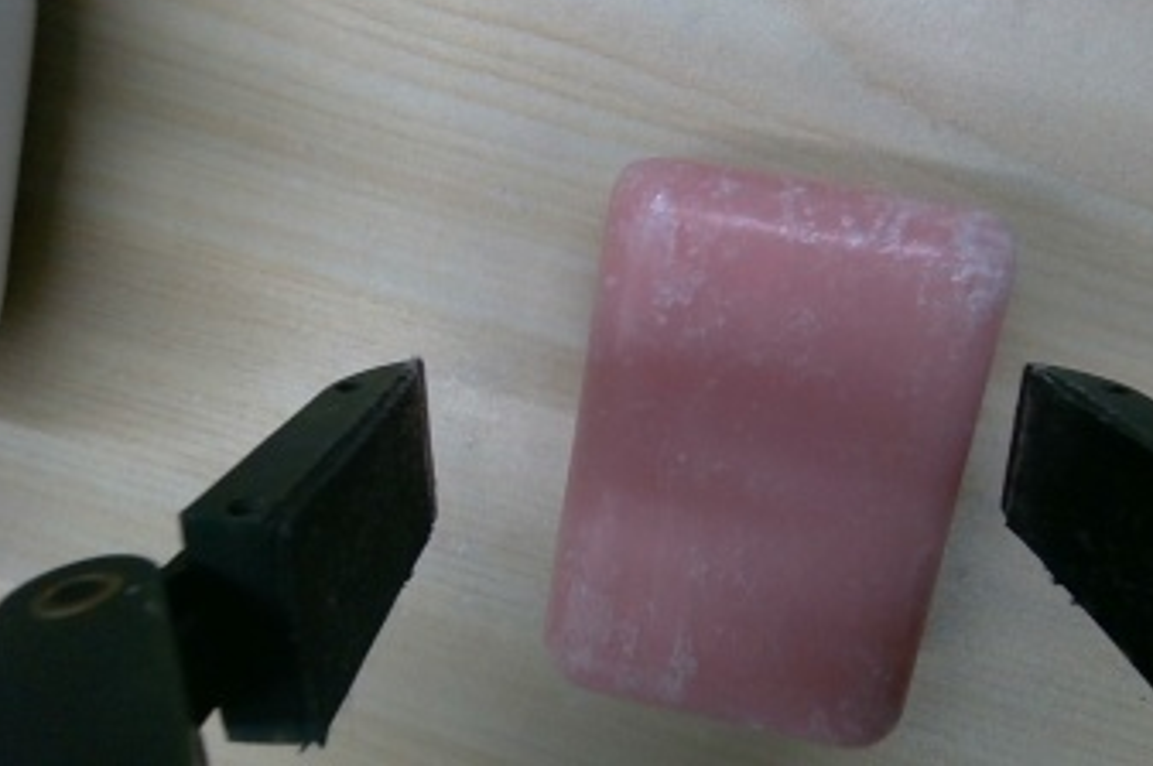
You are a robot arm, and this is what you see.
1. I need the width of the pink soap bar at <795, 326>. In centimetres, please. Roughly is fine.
About 5 centimetres.
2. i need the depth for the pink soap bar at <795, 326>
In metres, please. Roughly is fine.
The depth is 0.09 metres.
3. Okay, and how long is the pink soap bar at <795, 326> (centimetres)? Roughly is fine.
My estimate is 7 centimetres.
